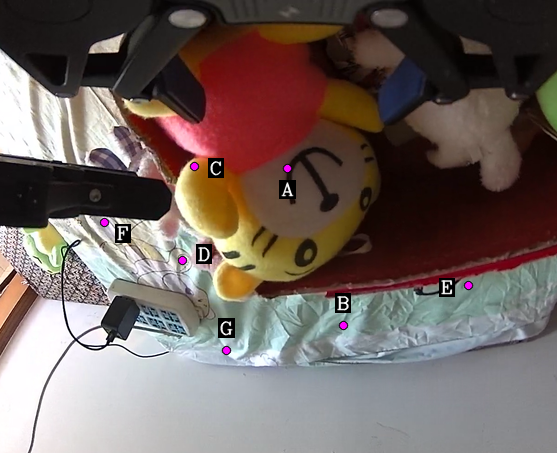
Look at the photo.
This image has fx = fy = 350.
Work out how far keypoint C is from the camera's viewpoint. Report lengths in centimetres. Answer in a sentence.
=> Keypoint C sits 17.9 cm from the camera.
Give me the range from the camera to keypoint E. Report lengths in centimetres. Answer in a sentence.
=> The distance between the lens and keypoint E is 38.2 cm.
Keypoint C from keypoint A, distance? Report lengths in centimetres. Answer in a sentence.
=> The distance of keypoint C from keypoint A is about 5.0 cm.
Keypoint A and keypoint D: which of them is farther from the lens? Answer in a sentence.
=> Of keypoint A and keypoint D, the one farther from the camera is keypoint D.
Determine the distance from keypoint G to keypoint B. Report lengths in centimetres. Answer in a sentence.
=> The real-world distance between keypoint G and keypoint B is approximately 26.9 cm.
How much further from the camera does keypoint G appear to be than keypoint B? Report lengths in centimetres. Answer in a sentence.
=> Along the depth axis, keypoint G lies beyond keypoint B by 15.3 cm.
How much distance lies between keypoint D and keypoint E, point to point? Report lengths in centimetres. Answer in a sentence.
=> Measured point to point, keypoint D and keypoint E are 38.9 cm apart.
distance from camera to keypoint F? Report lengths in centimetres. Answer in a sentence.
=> Looking through the camera, keypoint F is about 46.8 cm away.
